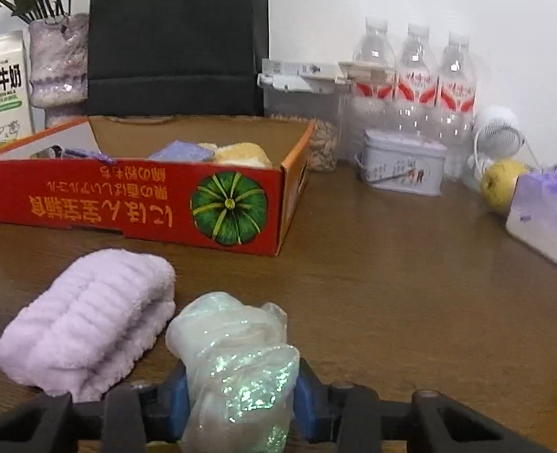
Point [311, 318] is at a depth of 230 millimeters.
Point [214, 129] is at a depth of 483 millimeters.
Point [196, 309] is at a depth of 136 millimeters.
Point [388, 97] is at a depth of 509 millimeters.
